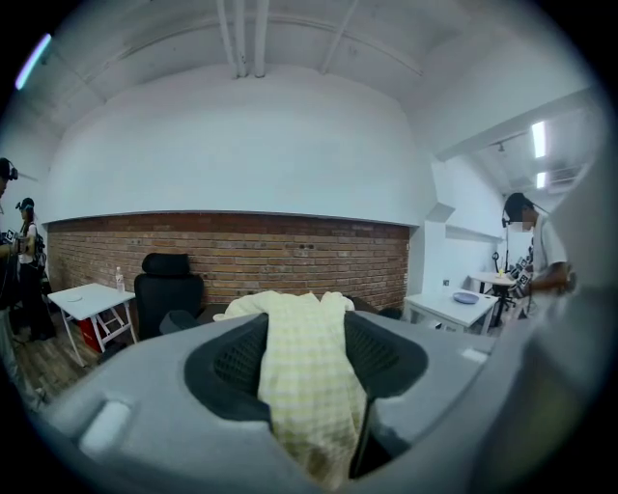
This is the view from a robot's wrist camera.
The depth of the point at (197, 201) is 32 in.
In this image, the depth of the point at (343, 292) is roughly 48 in.
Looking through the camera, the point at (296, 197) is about 39 in away.
